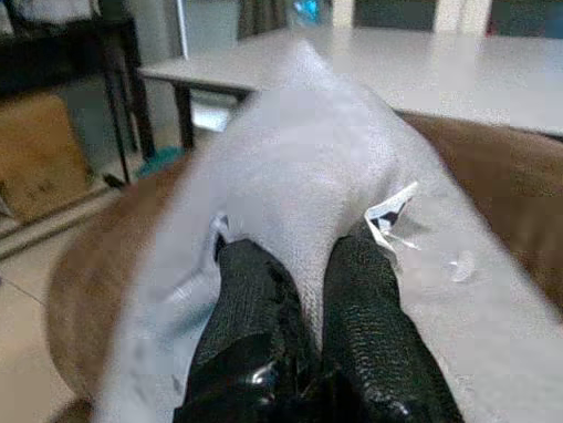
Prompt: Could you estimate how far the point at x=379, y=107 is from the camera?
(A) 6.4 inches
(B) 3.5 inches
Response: (A)

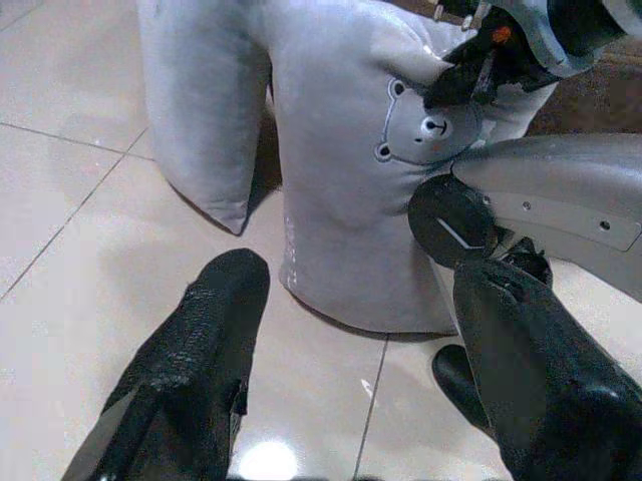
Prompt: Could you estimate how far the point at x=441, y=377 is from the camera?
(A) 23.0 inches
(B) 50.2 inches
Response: (A)

